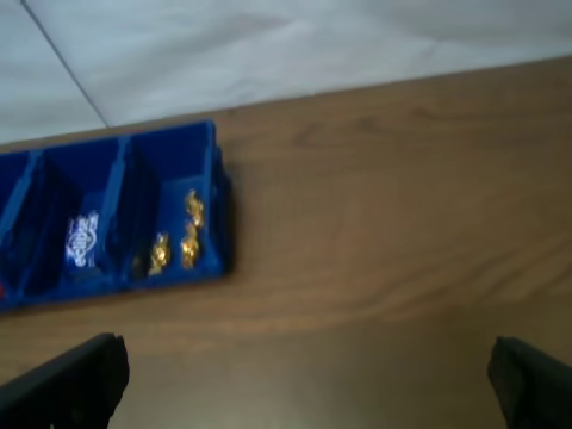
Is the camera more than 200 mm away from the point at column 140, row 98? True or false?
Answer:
true
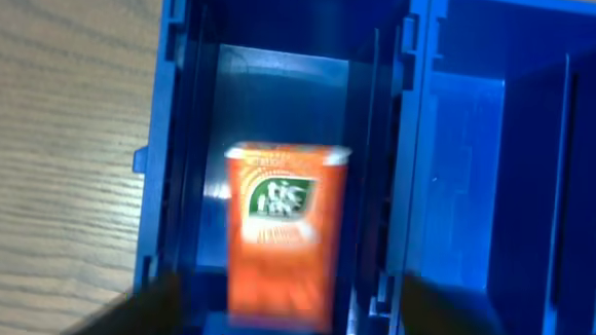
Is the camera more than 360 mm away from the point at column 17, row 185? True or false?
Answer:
false
